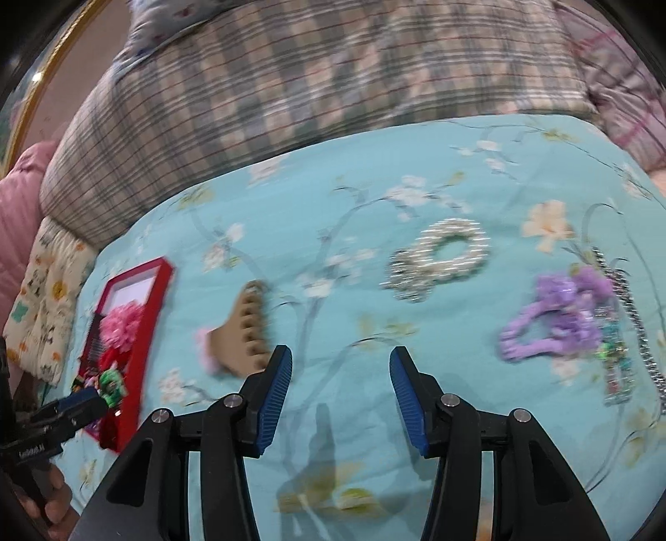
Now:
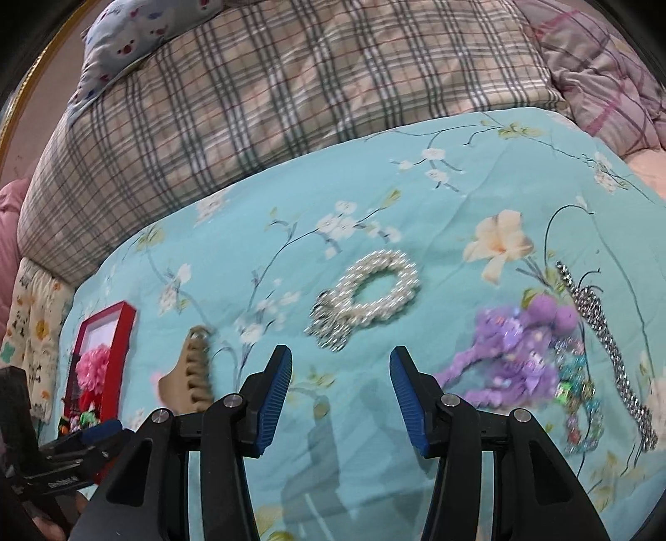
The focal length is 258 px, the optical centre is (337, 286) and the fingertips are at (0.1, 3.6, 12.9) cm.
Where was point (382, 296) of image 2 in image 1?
[458, 255]
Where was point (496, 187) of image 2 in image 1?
[544, 180]
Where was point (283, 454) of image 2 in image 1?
[359, 404]
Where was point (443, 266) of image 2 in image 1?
[506, 237]
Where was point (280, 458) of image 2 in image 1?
[356, 409]
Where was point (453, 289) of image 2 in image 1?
[515, 256]
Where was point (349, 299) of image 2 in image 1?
[428, 256]
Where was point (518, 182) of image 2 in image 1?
[561, 179]
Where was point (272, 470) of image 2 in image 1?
[345, 422]
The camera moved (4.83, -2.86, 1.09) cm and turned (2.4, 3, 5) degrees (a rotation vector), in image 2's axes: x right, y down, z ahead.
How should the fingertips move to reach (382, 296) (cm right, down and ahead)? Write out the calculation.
Match in image 1: (458, 255)
Lens distortion: too large to triangulate
Depth ~ 17.1 cm
Right of the camera = (x - centre x) * depth / focal length = (382 - 337) * 17.1 / 258 = 3.0 cm
Down from the camera = (y - centre y) * depth / focal length = (296 - 286) * 17.1 / 258 = 0.7 cm
From the fingertips = (right, down, depth) - fingertips = (3.0, 0.7, 17.1) - (0.1, 3.6, 12.9) = (2.9, -2.9, 4.2) cm
Between the fingers? no
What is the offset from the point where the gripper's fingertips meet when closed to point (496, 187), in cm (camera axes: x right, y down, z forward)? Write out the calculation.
Match in image 1: (544, 180)
Lens distortion: too large to triangulate
Depth ~ 18.6 cm
Right of the camera ~ 14.2 cm
Down from the camera ~ -8.8 cm
From the fingertips = (right, down, depth) - fingertips = (14.2, -8.8, 18.6) - (0.1, 3.6, 12.9) = (14.1, -12.4, 5.7) cm
Between the fingers? no
